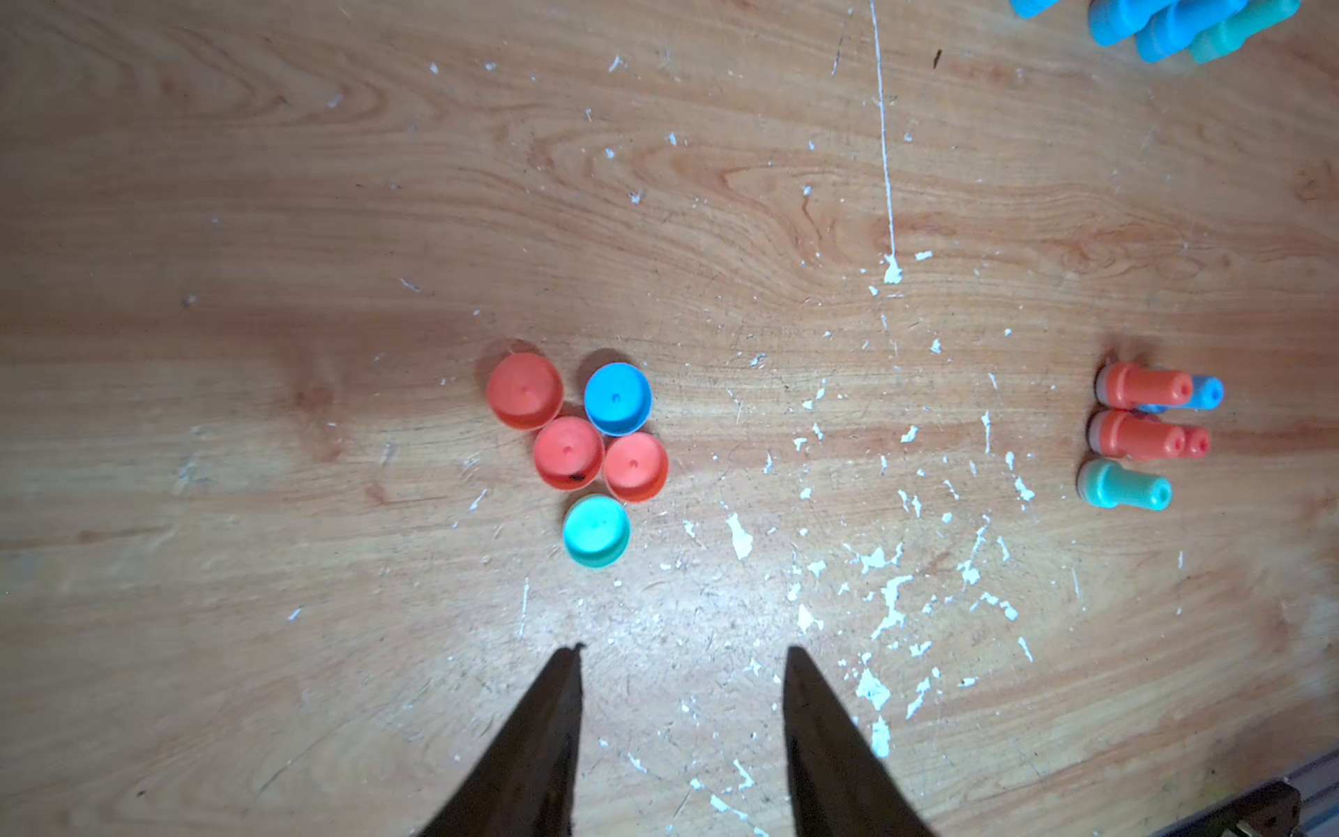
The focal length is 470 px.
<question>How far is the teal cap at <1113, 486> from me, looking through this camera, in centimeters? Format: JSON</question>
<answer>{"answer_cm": 26.3}</answer>
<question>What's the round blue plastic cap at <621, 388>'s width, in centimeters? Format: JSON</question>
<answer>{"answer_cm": 2.6}</answer>
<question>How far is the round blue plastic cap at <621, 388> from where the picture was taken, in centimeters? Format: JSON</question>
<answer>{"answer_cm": 18.5}</answer>
